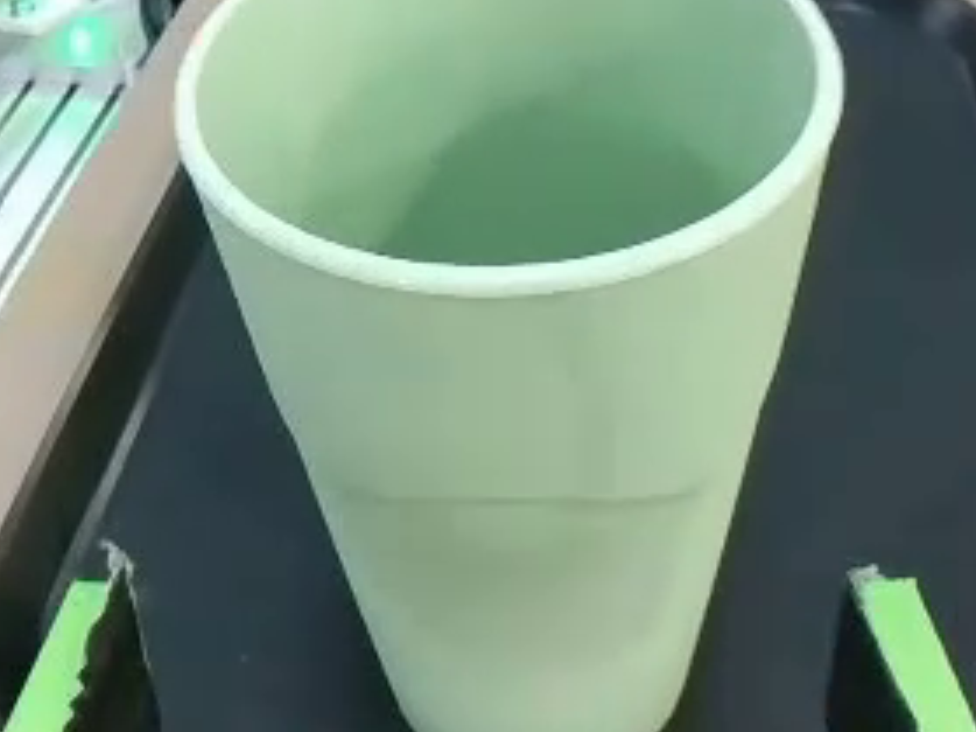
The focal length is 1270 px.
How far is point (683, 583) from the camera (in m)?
0.20
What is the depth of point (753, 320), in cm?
15.2
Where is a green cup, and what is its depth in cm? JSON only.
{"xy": [505, 141], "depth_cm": 21.5}
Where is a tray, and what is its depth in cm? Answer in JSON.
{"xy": [932, 439], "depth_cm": 30.4}
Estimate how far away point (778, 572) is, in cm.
28.1
